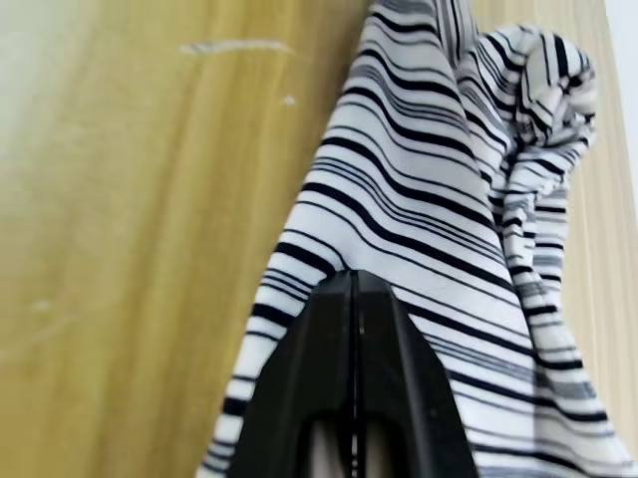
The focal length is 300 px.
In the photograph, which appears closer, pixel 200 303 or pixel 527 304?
pixel 200 303

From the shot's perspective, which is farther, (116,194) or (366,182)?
(366,182)

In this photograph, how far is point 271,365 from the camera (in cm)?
6.1

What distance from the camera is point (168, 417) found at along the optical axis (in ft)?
0.248

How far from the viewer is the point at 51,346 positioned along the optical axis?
0.067 metres

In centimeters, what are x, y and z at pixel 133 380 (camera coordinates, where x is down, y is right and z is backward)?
(3.0, -4.6, -7.3)

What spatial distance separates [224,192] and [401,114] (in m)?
0.072

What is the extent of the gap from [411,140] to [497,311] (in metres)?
0.075

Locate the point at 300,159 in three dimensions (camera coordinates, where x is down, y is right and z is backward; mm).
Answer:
(-31, -8, -99)

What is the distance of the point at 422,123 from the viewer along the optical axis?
11.7 cm

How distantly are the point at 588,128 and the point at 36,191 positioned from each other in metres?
0.239

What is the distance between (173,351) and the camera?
0.078 m

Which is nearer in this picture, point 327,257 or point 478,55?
point 327,257

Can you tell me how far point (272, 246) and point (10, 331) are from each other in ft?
0.198

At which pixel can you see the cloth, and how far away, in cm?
[419, 190], 11.4 cm

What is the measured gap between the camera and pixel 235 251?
88 millimetres

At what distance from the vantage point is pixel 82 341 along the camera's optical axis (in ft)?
0.229

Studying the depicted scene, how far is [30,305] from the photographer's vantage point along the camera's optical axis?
0.213ft
